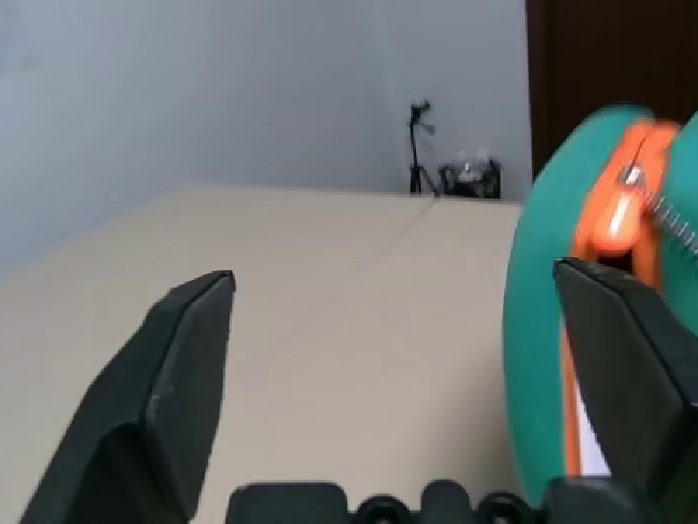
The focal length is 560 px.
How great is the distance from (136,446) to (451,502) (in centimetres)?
4.5

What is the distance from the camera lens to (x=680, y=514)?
0.078 metres

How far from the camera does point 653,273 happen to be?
0.178 m

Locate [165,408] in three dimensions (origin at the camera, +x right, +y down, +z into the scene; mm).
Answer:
(-27, 22, 83)

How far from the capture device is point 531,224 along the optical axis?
199 millimetres

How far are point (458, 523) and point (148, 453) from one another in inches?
1.78

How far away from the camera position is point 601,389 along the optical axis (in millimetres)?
98

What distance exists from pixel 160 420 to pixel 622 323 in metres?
0.075

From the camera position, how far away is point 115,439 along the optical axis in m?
0.077

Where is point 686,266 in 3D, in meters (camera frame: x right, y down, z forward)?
(0.103, 0.001, 0.169)

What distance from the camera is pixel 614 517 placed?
0.199ft

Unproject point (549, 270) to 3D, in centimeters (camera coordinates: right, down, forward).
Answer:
(6.8, 0.3, 18.9)

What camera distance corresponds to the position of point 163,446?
0.267 feet

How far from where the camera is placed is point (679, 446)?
7.6cm

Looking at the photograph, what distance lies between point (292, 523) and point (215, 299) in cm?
5.9

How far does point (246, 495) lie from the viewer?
64 mm

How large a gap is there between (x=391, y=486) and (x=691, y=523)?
0.314 meters
